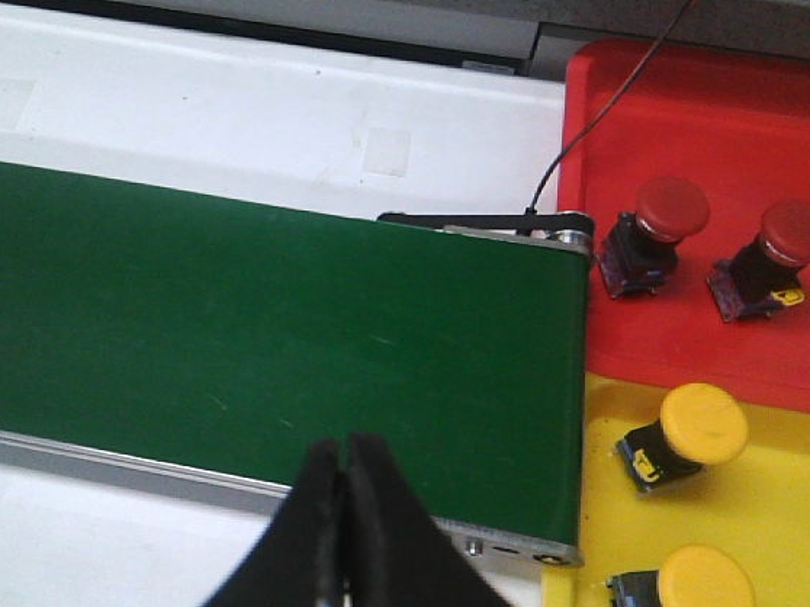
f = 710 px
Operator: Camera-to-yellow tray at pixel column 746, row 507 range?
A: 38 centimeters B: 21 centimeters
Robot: A: 38 centimeters
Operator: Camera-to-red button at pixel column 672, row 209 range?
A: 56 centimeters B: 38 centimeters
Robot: B: 38 centimeters
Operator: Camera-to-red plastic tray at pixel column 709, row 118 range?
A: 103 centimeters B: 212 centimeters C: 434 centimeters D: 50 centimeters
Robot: D: 50 centimeters
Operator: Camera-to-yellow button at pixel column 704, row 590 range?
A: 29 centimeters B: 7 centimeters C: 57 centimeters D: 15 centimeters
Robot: A: 29 centimeters
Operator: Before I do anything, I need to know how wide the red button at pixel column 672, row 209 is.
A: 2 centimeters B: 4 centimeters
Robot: B: 4 centimeters
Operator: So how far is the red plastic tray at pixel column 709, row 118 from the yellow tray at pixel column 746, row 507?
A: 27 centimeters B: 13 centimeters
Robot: A: 27 centimeters
